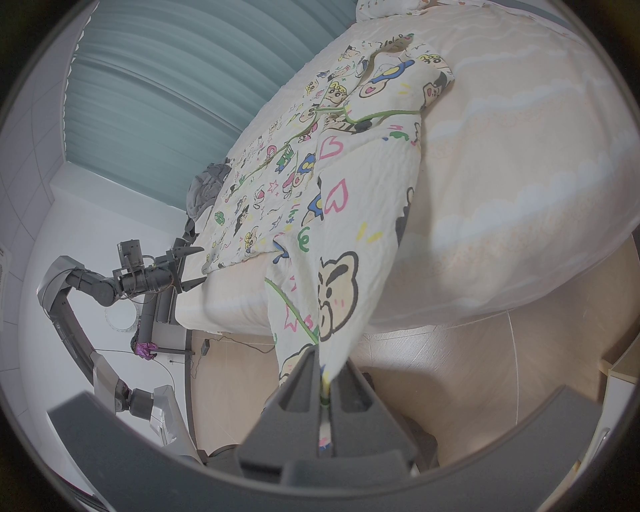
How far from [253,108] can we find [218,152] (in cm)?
61.1

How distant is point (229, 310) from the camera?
10.95 inches

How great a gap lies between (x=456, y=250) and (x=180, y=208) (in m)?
3.070

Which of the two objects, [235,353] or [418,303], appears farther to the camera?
[235,353]

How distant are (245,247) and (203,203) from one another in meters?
0.691

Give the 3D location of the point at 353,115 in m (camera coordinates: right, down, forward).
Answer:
(0.028, -0.115, 0.116)

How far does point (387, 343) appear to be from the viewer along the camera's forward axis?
46.7cm

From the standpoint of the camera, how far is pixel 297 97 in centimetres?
40.0

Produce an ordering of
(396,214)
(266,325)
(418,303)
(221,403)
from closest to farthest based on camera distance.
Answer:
1. (396,214)
2. (418,303)
3. (266,325)
4. (221,403)

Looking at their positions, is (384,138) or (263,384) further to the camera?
(263,384)

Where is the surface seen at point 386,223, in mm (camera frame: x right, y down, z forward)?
(30, -15, 74)

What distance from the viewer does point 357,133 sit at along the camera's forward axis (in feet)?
0.342

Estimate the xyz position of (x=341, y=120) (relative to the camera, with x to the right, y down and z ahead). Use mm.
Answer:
(19, -117, 124)

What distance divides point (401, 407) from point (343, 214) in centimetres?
56.5

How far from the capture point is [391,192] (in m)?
0.078

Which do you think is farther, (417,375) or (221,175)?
(221,175)

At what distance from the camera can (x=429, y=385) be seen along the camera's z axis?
33.9 cm

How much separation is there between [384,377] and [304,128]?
25.29 inches

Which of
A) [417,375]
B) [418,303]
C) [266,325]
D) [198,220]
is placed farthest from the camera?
[198,220]

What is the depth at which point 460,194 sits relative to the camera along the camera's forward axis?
82 mm

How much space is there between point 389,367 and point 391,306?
1.443ft

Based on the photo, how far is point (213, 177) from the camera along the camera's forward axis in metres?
0.742

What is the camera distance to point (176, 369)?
1672mm
